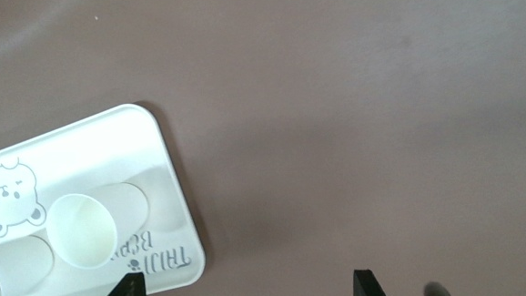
**Question:** For the gripper to line itself up with the cup, does it need to move left or right?
**Answer:** left

**Question:** what side of the gripper is the tray located at <116, 146> on, horizontally speaking, in this image?
**Answer:** left

**Question:** Using the cup as the anchor, which vertical direction in the image is the tray located at <116, 146>? Answer up or down.
**Answer:** up

